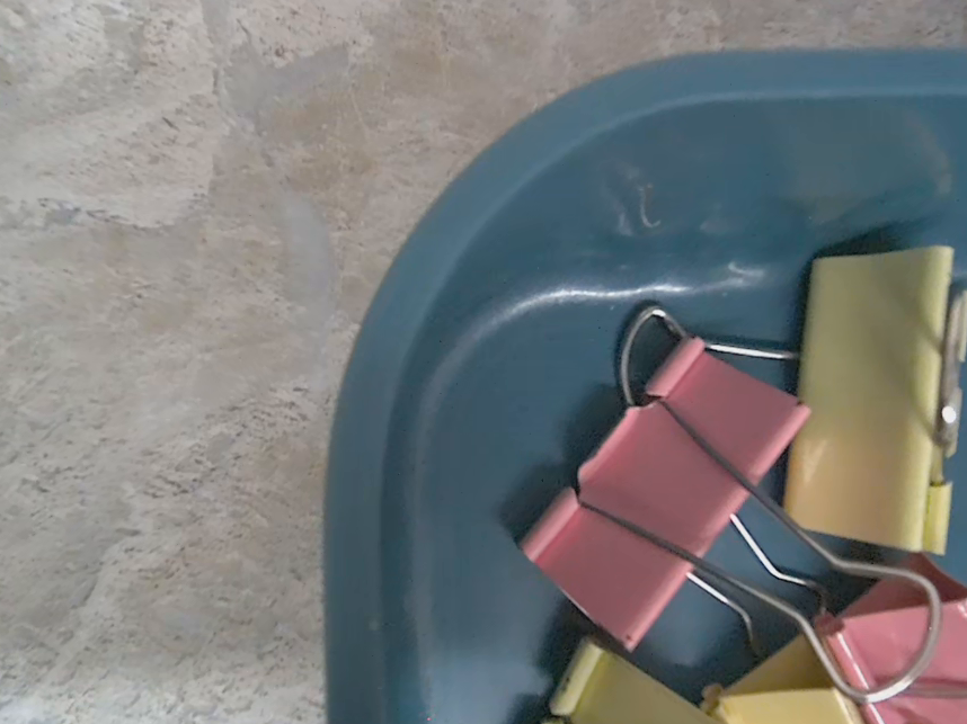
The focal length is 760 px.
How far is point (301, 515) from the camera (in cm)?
13.4
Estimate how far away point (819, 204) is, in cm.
12.5
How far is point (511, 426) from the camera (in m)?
0.140
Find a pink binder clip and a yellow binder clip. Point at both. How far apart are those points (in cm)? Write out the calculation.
Pink binder clip: pixel (648, 476), depth ≈ 13.4 cm
Yellow binder clip: pixel (889, 307), depth ≈ 13.2 cm
Gap in the image plane ≈ 5.0 cm
Depth gap = 13.4 − 13.2 = 0.2 cm
Straight-line distance = √(gap in the image plane² + depth gap²) = √(5.0² + 0.2²) = 5.0 cm
